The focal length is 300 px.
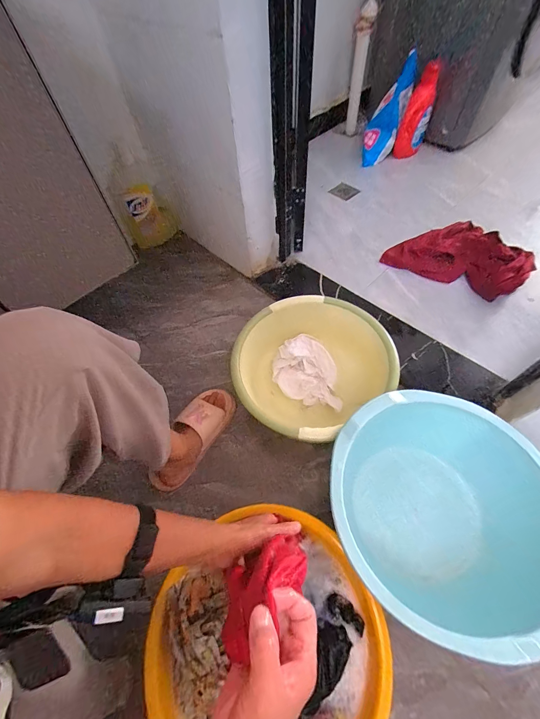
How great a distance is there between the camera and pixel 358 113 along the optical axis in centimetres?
150.3

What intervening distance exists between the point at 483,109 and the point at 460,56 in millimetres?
233

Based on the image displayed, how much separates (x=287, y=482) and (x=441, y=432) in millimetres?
373

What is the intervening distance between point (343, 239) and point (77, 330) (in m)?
1.109

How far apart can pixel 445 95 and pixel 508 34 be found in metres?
0.232

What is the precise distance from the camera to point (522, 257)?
2.962 ft

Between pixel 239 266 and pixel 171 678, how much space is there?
98.4 centimetres

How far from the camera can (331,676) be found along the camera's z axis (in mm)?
442

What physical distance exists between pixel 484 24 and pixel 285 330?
1.432 meters

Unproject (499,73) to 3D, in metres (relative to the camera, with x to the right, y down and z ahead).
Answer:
(0.916, -1.143, 1.205)

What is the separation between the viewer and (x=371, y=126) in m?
1.291

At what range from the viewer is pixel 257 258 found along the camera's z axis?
1.002 meters

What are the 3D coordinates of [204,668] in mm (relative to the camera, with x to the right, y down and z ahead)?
(-93, 436, 425)

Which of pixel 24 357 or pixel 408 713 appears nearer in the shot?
pixel 24 357

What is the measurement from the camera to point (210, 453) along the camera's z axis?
730 millimetres

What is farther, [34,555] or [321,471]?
[321,471]

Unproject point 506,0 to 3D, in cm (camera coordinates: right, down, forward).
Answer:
(83.8, -127.3, 106.9)

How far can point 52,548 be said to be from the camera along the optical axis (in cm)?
26.8

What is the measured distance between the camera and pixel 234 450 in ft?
2.415

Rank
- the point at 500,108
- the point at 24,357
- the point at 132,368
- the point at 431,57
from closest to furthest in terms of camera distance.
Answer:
the point at 24,357
the point at 132,368
the point at 431,57
the point at 500,108

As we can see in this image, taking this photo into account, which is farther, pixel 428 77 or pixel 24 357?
pixel 428 77

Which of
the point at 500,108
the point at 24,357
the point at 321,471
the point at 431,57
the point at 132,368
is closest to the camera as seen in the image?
the point at 24,357

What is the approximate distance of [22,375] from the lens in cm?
38.3
